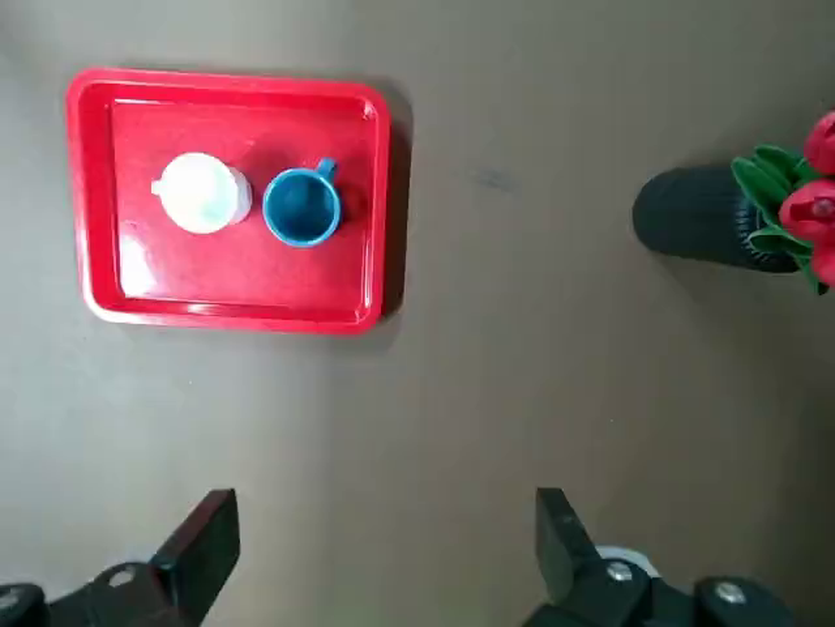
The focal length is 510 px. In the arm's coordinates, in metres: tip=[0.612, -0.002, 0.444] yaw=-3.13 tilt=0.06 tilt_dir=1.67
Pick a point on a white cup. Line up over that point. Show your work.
White cup: at (204, 195)
Spot straight below the gripper: (411, 296)
Offset right in the picture ~ -0.207 m
Offset up in the picture ~ 0.113 m
Picture right, in the arm's axes = (cos(yaw), sin(yaw)) = (cos(-3.13), sin(-3.13)) = (-1.000, -0.012)
Picture up, in the arm's axes = (-sin(yaw), cos(yaw)) = (0.012, -1.000)
Move = offset right * picture right + offset up * picture up = -0.207 * (-1.000, -0.012) + 0.113 * (0.012, -1.000) = (0.208, -0.111) m
Goal = tip + move = (0.612, -0.002) + (0.208, -0.111) = (0.820, -0.113) m
Distance to move = sqrt(0.208**2 + (-0.111)**2) = 0.236 m
Lined up before moving (within 0.02 m)? 0.236 >= 0.02, so no
